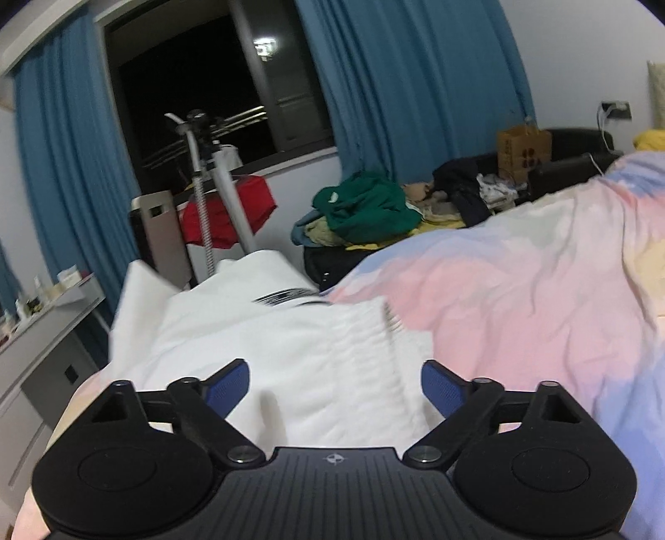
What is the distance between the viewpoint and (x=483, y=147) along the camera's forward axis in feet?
5.393

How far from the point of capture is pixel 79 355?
1.412m

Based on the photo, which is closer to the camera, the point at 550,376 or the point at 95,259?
the point at 550,376

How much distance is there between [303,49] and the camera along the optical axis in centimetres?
145.5

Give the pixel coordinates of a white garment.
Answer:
[266, 332]

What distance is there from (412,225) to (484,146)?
3.212ft

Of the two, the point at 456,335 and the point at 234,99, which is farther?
the point at 234,99

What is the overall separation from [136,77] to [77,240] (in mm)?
1137

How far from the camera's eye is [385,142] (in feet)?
5.112

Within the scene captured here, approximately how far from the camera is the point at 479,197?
118.6 cm

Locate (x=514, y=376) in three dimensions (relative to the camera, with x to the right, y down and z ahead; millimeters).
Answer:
(148, 76, 224)

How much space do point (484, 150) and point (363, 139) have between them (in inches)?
31.42

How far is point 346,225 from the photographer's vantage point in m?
1.214

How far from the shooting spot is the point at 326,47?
4.142 ft

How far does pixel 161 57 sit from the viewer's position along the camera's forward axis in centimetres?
136.4

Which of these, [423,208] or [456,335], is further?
[423,208]

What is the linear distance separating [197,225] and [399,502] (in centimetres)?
132.8

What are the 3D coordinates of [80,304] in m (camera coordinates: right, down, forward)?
(-1.307, 0.089, 1.167)

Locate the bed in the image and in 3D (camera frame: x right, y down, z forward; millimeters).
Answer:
(520, 291), at (214, 5, 322)
